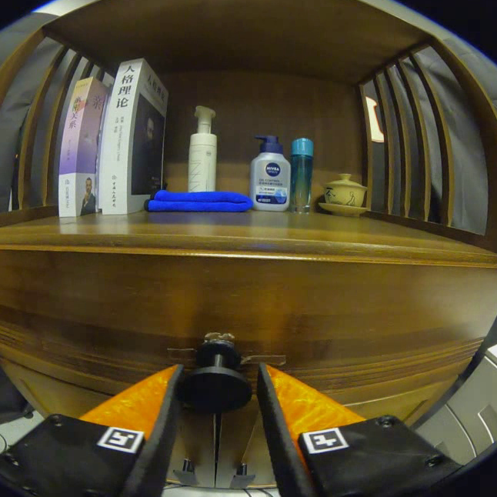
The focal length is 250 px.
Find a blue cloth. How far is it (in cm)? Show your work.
Location: (168, 200)
Opposite edges: (150, 200), (250, 200)
Size in pixels = 250 − 150 = 100 px
Actual size ≈ 13.1 cm
Distance = focal length × actual size / size in pixels = 250 × 13.1 / 100 = 32.8 cm
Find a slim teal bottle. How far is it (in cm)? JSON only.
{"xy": [301, 148], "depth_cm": 33.8}
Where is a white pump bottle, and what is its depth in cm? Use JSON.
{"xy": [202, 156], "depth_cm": 34.4}
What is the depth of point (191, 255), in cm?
13.2
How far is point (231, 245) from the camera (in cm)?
13.3
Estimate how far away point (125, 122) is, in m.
0.24
